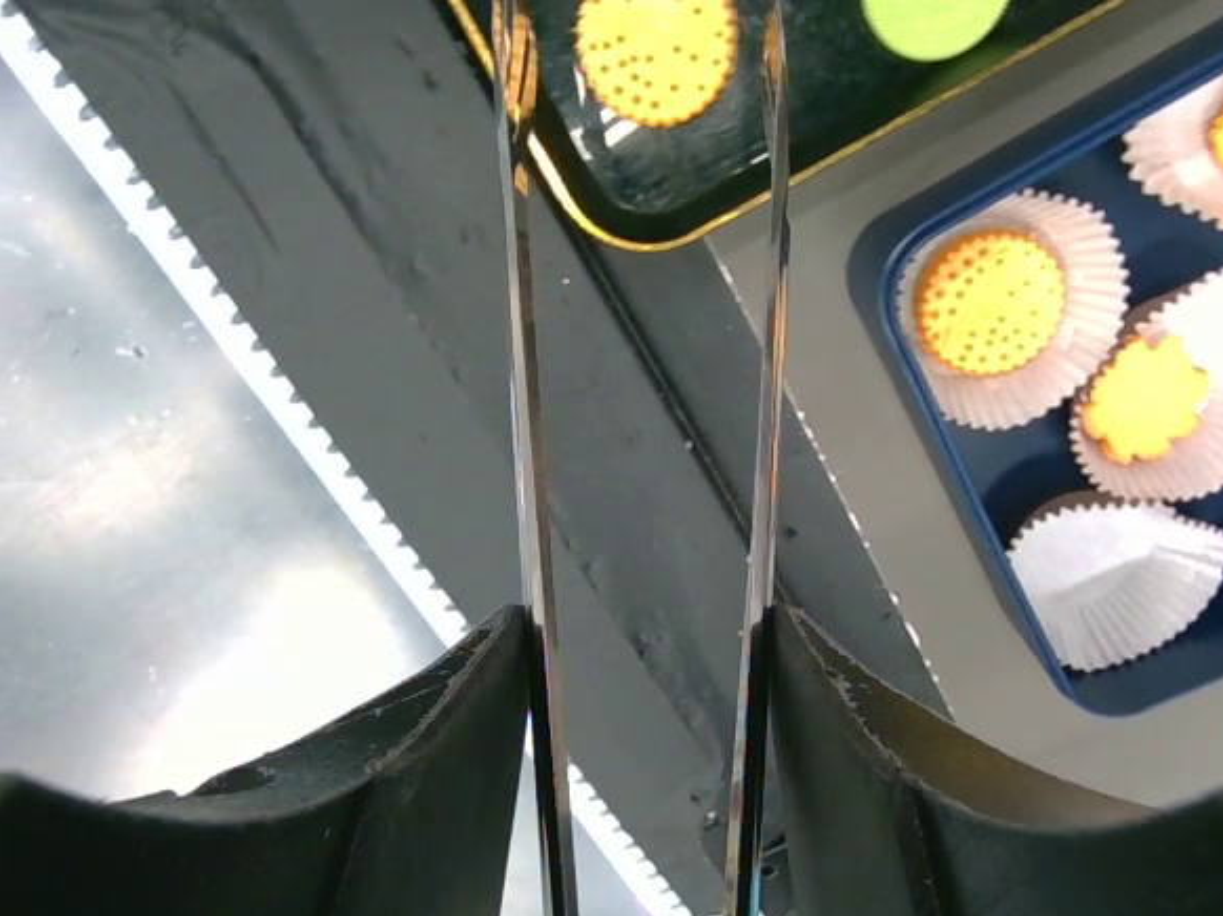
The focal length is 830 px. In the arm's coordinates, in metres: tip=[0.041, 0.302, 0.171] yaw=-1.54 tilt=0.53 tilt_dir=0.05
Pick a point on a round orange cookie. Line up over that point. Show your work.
Round orange cookie: at (654, 53)
Going straight down, the gripper lands at: (658, 415)
Gap right in the picture ≈ -0.002 m
Gap up in the picture ≈ 0.115 m
Picture right, in the arm's axes = (cos(yaw), sin(yaw)) = (cos(-1.54), sin(-1.54)) = (0.031, -1.000)
Picture up, in the arm's axes = (-sin(yaw), cos(yaw)) = (1.000, 0.031)
Move = gap right * picture right + gap up * picture up = -0.002 * (0.031, -1.000) + 0.115 * (1.000, 0.031) = (0.115, 0.006) m
Target = tip + move = (0.041, 0.302) + (0.115, 0.006) = (0.156, 0.308) m
Length of the move = sqrt(0.115^2 + 0.006^2) = 0.115 m
Already lined up (within 0.02 m)? 0.115 >= 0.02, so no
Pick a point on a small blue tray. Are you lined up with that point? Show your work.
Small blue tray: at (1001, 467)
Going straight down, the gripper lands at: (658, 415)
Gap right in the picture ≈ 0.129 m
Gap up in the picture ≈ -0.018 m
Picture right, in the arm's axes = (cos(yaw), sin(yaw)) = (cos(-1.54), sin(-1.54)) = (0.031, -1.000)
Picture up, in the arm's axes = (-sin(yaw), cos(yaw)) = (1.000, 0.031)
Move = gap right * picture right + gap up * picture up = 0.129 * (0.031, -1.000) + (-0.018) * (1.000, 0.031) = (-0.014, -0.130) m
Target = tip + move = (0.041, 0.302) + (-0.014, -0.130) = (0.027, 0.172) m
Length of the move = sqrt((-0.014)^2 + (-0.130)^2) = 0.131 m
Lined up (within 0.02 m)? 0.131 >= 0.02, so no
